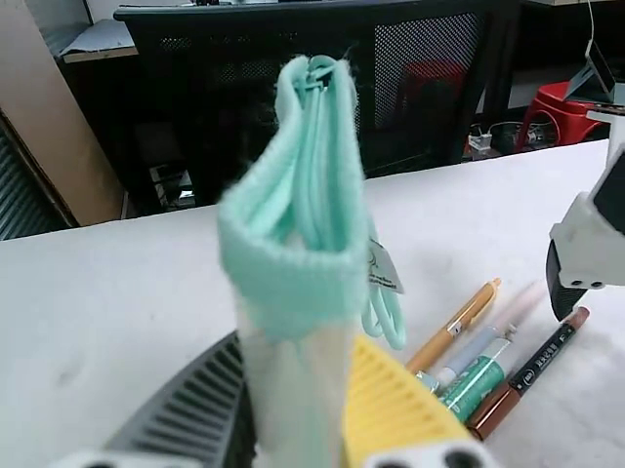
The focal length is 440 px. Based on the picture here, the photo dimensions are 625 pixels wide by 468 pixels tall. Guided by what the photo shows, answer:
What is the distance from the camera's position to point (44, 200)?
0.929m

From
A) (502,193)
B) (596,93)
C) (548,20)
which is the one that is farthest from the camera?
(548,20)

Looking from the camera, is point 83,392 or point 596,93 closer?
point 83,392

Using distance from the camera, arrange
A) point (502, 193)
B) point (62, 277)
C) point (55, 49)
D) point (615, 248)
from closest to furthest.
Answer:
point (615, 248) < point (62, 277) < point (502, 193) < point (55, 49)

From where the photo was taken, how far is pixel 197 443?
84 mm

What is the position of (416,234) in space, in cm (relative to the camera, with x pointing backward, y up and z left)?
(-42.0, -0.1, -9.9)

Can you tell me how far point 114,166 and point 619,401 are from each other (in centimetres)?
136.3

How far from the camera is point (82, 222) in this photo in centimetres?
100.4

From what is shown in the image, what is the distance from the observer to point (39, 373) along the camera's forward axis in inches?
12.46

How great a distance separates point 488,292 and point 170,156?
5.174 feet

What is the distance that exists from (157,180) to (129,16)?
128.6 centimetres

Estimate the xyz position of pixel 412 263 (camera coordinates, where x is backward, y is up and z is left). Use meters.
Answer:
(-0.386, -0.026, -0.088)

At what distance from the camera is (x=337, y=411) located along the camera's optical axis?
0.330 feet

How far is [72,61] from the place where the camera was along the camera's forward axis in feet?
4.134

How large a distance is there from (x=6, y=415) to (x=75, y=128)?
1015 mm

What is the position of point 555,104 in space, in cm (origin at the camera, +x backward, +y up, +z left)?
(-162.3, 47.4, -89.0)

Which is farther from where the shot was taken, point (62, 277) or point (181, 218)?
point (181, 218)

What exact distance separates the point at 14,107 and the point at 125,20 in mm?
566

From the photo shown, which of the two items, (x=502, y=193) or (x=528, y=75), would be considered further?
(x=528, y=75)

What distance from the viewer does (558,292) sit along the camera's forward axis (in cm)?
27.7

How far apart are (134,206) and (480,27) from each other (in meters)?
1.172

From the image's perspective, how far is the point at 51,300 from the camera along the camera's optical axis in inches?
14.96

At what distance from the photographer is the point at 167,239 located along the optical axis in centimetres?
44.2
